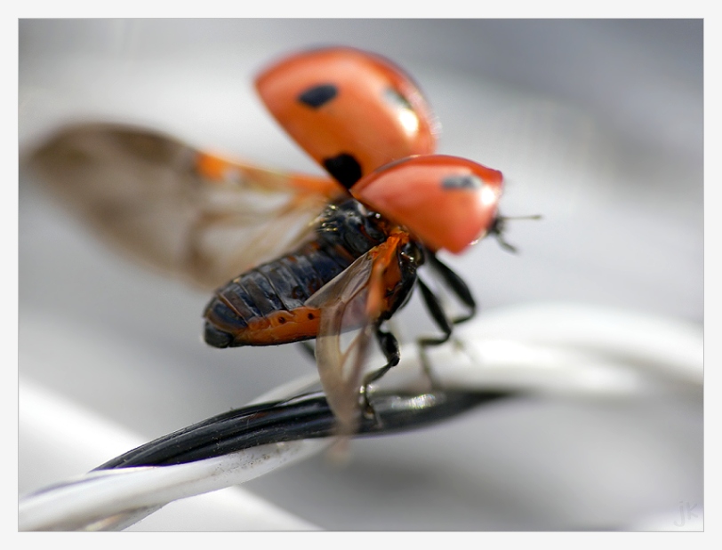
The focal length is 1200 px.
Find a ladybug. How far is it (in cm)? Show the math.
Pixel: (297, 218)
Edge pixels: (41, 179), (496, 232)
Size in pixels = √((496 − 41)² + (232 − 179)²) = 458 px
Real size ≈ 1.2 cm
Depth = focal length × real size / size in pixels = 1200 × 1.2 / 458 = 3.1 cm
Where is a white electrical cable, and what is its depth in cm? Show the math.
Pixel: (473, 363)
Edge pixels: (20, 518), (692, 326)
Size in pixels = √((692 − 20)² + (518 − 326)²) = 699 px
Real size ≈ 1.7 cm
Depth = focal length × real size / size in pixels = 1200 × 1.7 / 699 = 2.9 cm
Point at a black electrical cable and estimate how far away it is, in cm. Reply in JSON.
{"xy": [298, 423], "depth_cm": 2.5}
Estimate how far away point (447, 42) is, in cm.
4.5
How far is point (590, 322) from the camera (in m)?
0.03
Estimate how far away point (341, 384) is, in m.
0.03
